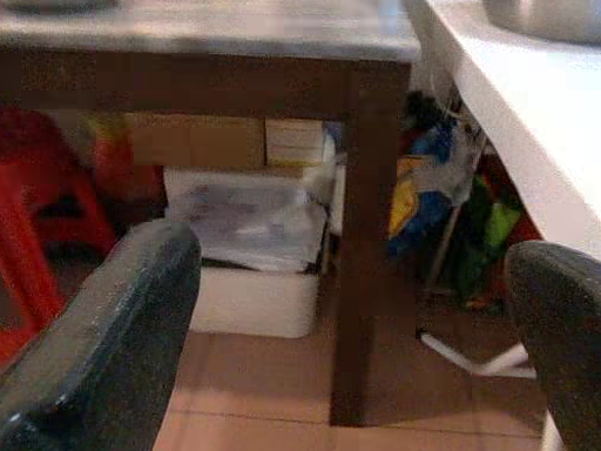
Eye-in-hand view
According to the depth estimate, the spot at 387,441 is 35.8 inches from the camera.
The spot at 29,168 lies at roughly 33.6 inches from the camera.
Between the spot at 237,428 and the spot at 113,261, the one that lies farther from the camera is the spot at 237,428.
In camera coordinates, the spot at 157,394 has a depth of 3.1 inches.
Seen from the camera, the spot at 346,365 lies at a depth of 32.3 inches.
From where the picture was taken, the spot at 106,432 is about 2.5 inches away.
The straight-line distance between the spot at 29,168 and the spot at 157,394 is 35.5 inches.
